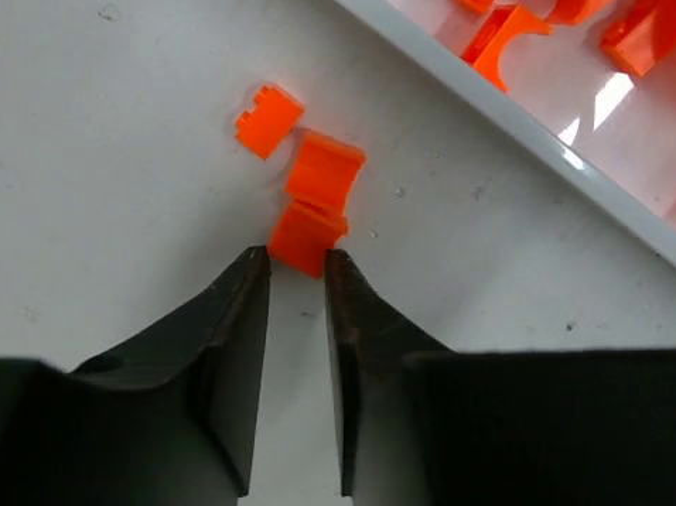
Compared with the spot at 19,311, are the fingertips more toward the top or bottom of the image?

Top.

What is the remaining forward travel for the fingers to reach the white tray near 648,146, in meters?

Approx. 0.012 m.

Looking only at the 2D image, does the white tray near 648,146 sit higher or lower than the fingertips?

Higher.

